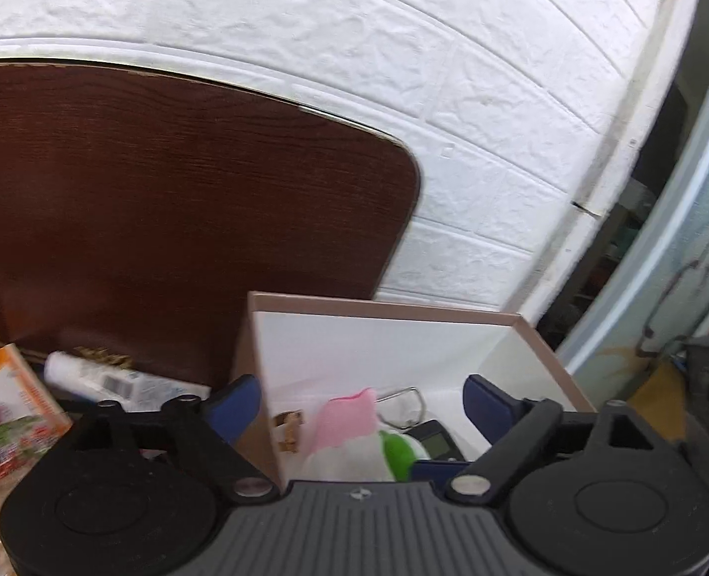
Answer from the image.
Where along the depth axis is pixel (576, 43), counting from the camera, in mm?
Its depth is about 226 mm.

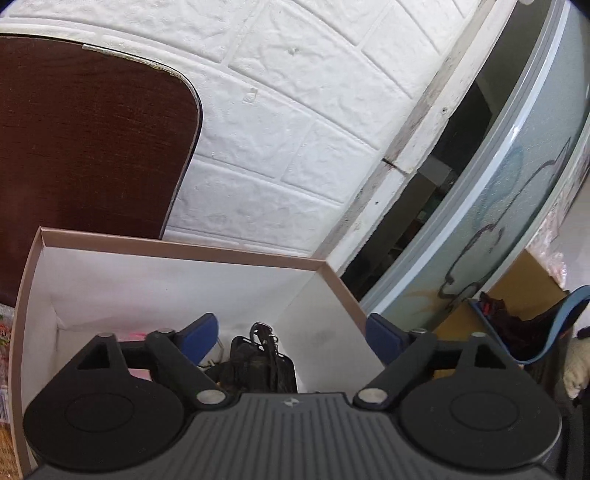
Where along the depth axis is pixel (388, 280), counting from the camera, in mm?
Its depth is about 449 mm.

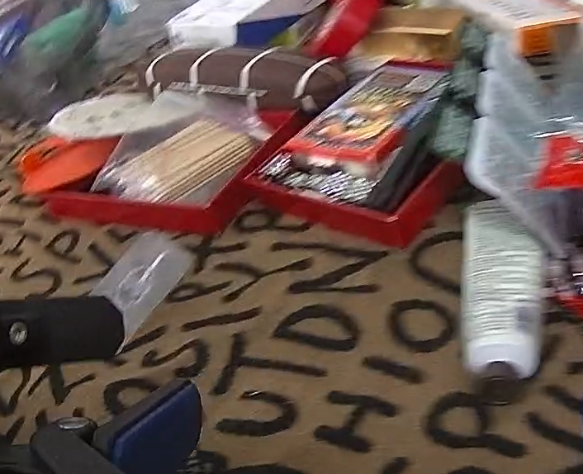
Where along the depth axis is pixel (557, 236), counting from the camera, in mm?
Its depth is about 238 mm.

